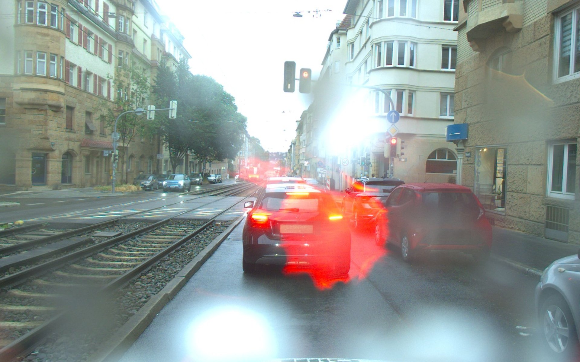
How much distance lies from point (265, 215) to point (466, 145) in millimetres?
12770

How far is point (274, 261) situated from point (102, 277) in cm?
287

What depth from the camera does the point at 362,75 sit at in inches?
1684

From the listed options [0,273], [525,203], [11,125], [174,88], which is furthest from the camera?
[174,88]

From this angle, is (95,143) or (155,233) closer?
(155,233)

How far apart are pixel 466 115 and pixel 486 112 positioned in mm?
1722

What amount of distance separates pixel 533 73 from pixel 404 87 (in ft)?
67.7

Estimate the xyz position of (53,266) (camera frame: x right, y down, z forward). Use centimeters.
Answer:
(-409, 142, 825)

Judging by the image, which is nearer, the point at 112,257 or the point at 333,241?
the point at 333,241

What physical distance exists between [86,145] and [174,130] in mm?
14725

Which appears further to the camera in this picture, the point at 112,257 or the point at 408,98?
the point at 408,98

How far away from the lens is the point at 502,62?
15.9m

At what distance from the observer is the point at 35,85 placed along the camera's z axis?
3315cm

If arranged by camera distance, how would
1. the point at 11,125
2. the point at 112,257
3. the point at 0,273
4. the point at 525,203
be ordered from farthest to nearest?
the point at 11,125
the point at 525,203
the point at 112,257
the point at 0,273

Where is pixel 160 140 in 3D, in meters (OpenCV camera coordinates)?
(-18.38, -4.90, 66.94)

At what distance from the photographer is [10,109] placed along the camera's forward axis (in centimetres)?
3357

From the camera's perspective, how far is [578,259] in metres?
4.09

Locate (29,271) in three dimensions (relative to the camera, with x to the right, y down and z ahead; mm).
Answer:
(-3981, 1336, 7315)

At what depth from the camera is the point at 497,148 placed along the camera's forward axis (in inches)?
747

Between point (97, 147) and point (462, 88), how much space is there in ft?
105

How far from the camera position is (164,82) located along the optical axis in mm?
55919

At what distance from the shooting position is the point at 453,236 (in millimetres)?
8982

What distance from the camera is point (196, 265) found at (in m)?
7.99
